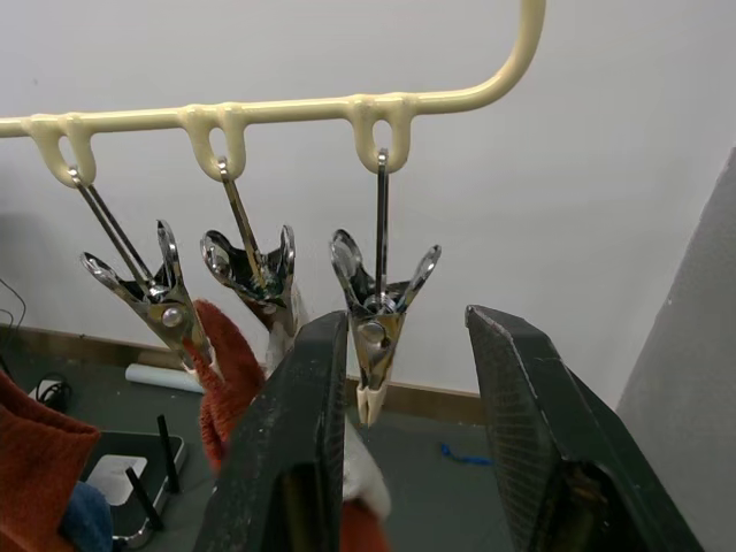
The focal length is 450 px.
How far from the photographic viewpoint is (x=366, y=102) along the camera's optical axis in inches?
5.47

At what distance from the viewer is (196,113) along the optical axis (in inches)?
6.64

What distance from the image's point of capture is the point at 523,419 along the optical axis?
71 millimetres

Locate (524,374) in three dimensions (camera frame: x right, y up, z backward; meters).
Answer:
(0.025, -0.017, -0.072)

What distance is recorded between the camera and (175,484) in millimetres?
829

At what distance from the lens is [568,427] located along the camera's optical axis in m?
0.06

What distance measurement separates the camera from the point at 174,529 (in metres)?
0.80

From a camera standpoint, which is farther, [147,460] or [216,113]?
[147,460]

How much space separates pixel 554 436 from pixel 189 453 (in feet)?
3.18

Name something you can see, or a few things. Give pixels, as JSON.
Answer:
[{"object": "bare end clip", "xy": [375, 329]}]

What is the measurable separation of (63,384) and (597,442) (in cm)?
119.9

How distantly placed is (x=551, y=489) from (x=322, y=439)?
0.109 feet

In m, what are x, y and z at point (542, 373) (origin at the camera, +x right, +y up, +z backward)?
(0.028, -0.016, -0.072)

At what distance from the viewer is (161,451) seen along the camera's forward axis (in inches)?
33.93

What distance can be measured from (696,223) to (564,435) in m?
0.79

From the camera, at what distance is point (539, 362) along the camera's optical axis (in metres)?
0.07

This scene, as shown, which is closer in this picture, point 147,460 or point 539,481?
point 539,481
